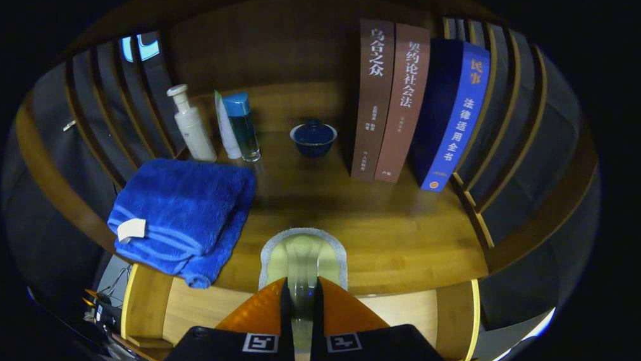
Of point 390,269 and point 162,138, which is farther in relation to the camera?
point 162,138

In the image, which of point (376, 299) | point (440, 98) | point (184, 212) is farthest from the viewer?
point (376, 299)

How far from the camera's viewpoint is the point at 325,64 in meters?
0.32

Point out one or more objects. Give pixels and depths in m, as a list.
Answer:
- folded blue towel [182,219]: 0.187 m
- dark lidded cup [313,138]: 0.324 m
- countertop [400,227]: 0.250 m

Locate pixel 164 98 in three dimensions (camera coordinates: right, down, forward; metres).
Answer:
(-0.301, -0.199, 0.292)

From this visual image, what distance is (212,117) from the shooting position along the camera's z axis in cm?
39.6

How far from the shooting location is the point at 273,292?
0.329ft

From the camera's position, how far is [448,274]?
7.58 inches

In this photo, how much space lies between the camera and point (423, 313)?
24.1 cm

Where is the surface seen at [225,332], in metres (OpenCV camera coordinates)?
(-0.034, 0.064, 0.049)

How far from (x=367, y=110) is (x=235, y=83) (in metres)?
0.27

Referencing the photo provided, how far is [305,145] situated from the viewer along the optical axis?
0.32 meters

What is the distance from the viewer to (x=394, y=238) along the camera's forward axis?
239mm

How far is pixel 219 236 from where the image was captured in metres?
0.21

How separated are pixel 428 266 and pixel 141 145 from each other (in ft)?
1.56

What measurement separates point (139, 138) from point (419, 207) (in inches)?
18.34

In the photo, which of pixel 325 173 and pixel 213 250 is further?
pixel 325 173

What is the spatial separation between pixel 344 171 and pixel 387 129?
0.12 m
